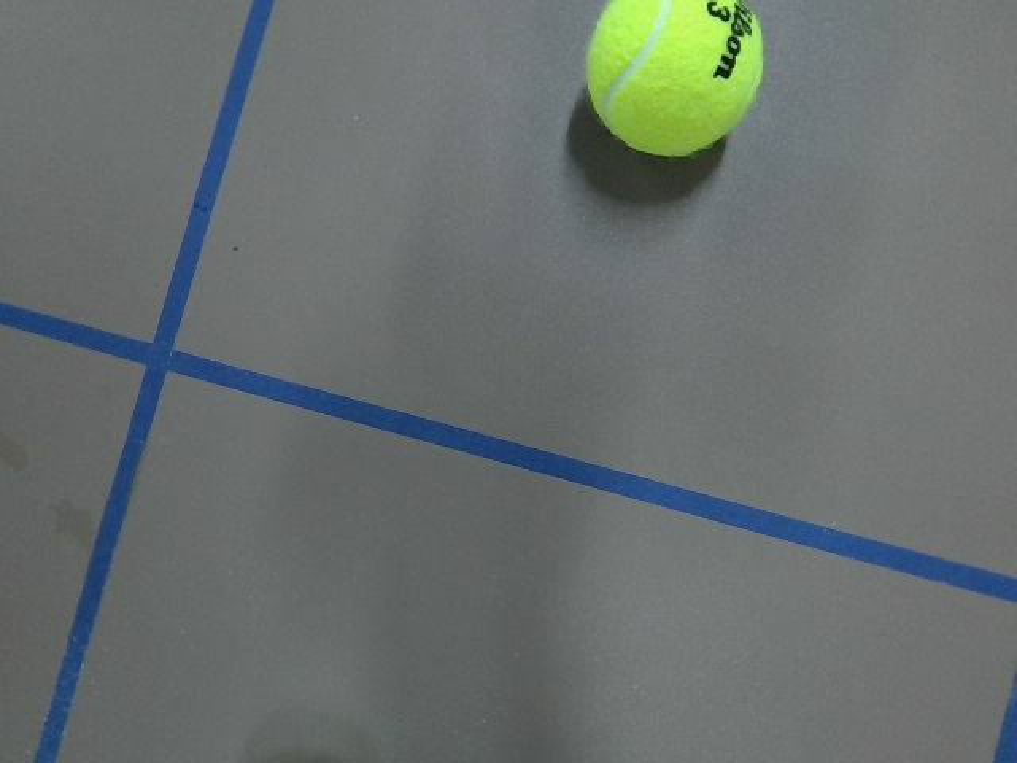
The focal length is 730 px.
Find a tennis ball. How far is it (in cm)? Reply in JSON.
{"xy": [672, 64], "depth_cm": 27.1}
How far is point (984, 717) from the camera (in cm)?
31.2
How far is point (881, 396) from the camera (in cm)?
31.9
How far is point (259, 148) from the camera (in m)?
0.34
